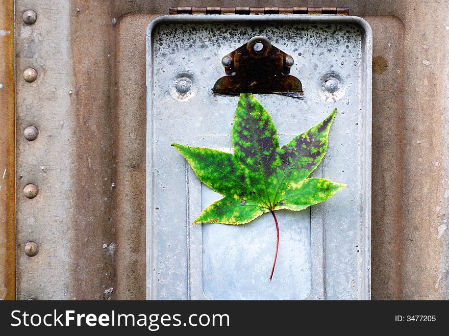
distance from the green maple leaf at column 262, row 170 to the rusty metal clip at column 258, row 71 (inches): 2.7
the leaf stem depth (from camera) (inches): 14.5
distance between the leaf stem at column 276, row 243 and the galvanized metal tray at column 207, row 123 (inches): 3.9
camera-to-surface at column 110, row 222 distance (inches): 16.1
